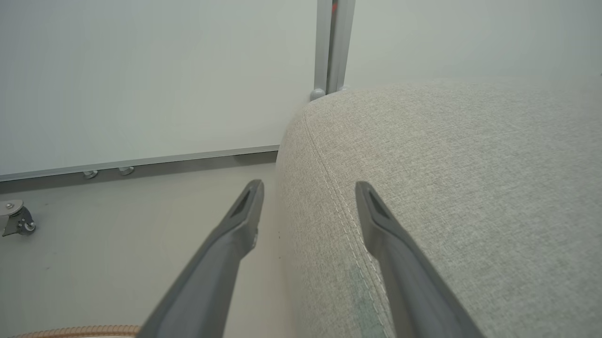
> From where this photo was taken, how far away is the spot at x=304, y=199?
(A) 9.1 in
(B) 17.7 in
(A)
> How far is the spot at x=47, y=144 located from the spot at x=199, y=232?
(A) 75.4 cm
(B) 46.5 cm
(B)
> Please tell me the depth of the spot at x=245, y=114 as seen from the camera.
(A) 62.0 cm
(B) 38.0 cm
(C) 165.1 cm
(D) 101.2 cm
(A)
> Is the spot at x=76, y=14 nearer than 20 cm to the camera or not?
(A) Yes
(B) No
(B)
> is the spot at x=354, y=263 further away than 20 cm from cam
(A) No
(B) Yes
(A)
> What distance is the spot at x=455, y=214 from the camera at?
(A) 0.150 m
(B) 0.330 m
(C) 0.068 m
(A)
